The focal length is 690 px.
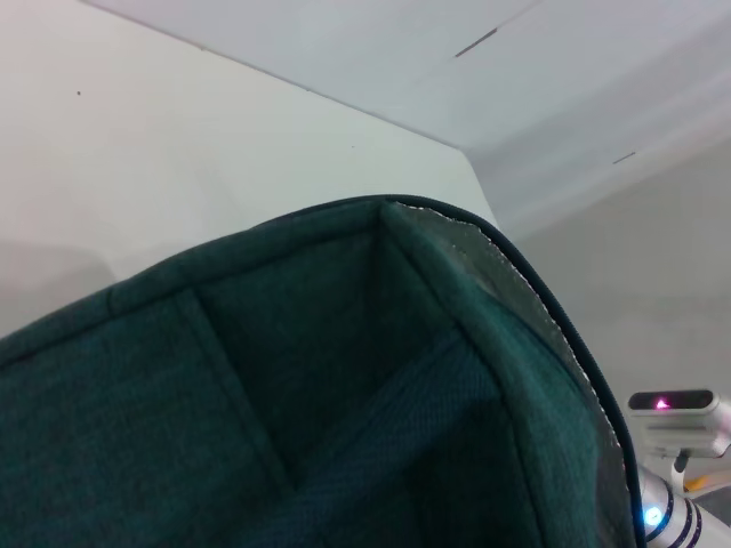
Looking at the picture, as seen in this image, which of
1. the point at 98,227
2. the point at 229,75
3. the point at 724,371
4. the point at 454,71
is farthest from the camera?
the point at 724,371

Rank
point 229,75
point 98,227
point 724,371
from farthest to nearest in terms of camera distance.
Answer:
point 724,371
point 229,75
point 98,227

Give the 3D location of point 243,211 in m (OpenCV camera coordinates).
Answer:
(-0.077, -0.044, 0.467)

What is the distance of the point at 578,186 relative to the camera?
4.391 feet

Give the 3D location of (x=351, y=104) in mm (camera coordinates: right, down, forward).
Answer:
(-7, -165, 663)

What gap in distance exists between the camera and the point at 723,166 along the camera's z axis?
1466 mm

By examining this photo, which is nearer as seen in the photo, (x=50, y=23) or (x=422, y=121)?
(x=50, y=23)

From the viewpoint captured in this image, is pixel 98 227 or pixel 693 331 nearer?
pixel 98 227

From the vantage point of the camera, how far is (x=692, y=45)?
81.7cm

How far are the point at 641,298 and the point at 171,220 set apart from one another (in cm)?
139.0

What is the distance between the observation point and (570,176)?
1.23 metres

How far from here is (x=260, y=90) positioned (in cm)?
55.2

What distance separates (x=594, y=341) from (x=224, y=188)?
4.436ft

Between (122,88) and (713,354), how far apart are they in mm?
1476

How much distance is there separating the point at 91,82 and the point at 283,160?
0.554 ft

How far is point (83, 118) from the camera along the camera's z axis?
1.253 ft

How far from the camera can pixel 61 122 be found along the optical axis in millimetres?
367

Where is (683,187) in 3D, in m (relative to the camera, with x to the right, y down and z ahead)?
(0.696, -0.192, 1.503)

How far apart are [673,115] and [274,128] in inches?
31.11

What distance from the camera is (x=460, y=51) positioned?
631 millimetres

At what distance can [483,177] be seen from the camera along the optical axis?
1051mm

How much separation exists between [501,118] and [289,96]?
33.6 centimetres

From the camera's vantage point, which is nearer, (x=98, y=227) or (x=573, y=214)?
(x=98, y=227)
